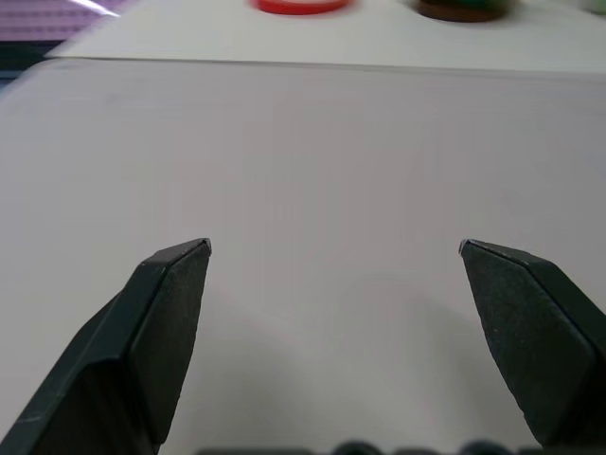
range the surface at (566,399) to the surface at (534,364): 0.3 in
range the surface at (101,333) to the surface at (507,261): 3.2 in
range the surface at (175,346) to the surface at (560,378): 2.8 in
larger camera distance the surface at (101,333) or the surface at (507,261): the surface at (507,261)
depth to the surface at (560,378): 2.5 in
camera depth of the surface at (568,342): 2.5 in
